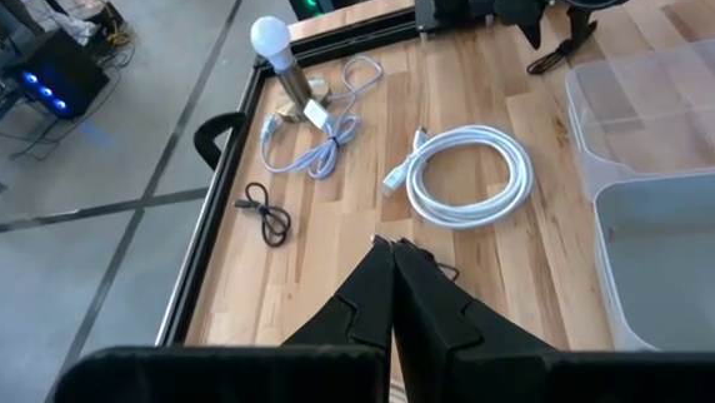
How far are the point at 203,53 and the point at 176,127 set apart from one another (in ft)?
2.925

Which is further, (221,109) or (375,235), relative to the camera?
(221,109)

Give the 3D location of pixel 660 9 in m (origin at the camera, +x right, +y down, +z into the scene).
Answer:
(0.419, -0.266, 0.554)

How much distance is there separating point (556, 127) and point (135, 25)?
4767 mm

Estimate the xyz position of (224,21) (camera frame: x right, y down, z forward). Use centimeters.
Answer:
(-114.0, -153.6, 344.7)

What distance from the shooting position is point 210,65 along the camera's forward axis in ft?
9.895

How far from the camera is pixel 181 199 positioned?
84.75 inches

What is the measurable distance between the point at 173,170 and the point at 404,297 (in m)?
2.516

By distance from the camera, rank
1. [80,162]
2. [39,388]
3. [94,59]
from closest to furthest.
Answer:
[39,388] → [80,162] → [94,59]

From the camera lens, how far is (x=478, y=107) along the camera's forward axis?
555 mm

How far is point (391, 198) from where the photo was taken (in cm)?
50.6

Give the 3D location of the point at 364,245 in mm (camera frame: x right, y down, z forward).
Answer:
(8, 52, 476)

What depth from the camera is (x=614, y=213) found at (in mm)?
352

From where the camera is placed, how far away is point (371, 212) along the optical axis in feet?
1.648

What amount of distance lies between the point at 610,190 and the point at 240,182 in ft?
1.589

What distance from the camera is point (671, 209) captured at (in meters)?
0.343

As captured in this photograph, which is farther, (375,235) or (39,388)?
(39,388)

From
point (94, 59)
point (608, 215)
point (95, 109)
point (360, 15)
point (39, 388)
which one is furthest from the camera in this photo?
point (94, 59)

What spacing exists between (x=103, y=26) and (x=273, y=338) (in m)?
4.716

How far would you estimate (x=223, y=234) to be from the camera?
1.853ft

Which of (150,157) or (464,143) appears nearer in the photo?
(464,143)

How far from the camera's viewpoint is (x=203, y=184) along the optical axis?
2167mm

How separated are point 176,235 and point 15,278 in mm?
1063
